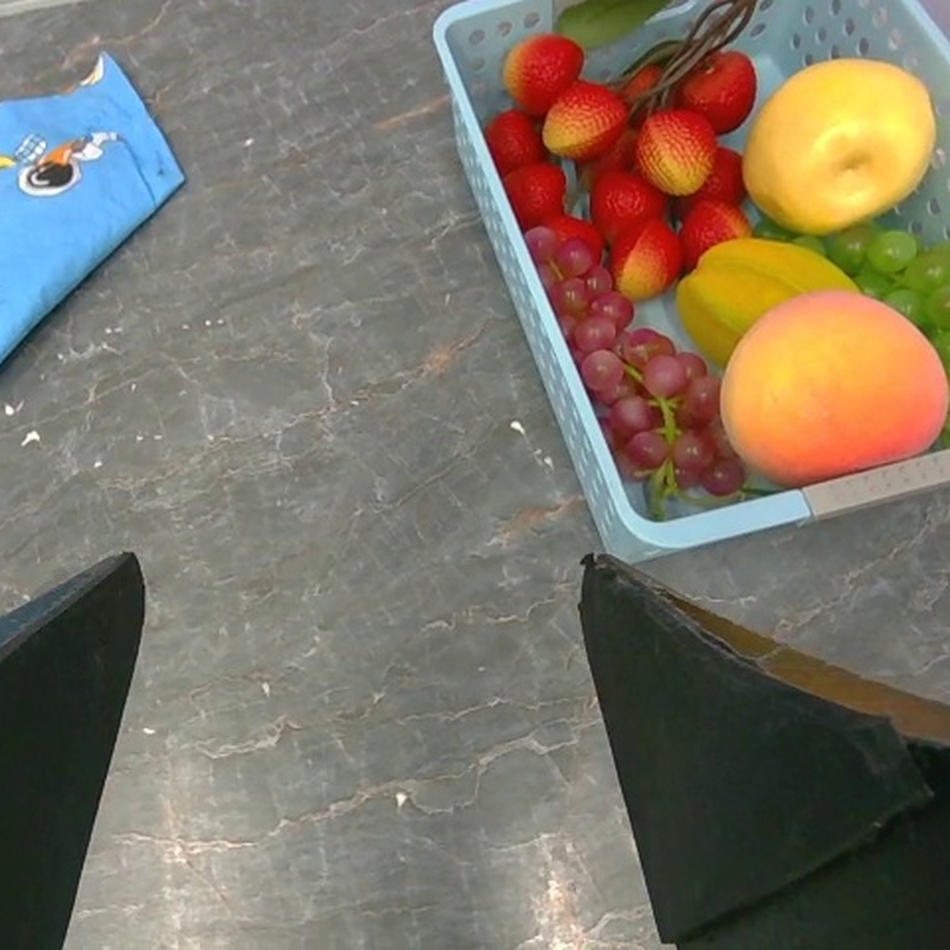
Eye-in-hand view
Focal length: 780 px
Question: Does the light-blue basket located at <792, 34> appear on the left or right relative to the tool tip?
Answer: Right

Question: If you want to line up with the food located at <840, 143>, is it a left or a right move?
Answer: Right

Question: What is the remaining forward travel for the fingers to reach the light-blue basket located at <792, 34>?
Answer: 37.2 centimetres

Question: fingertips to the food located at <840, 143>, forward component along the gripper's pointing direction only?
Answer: 23.2 centimetres

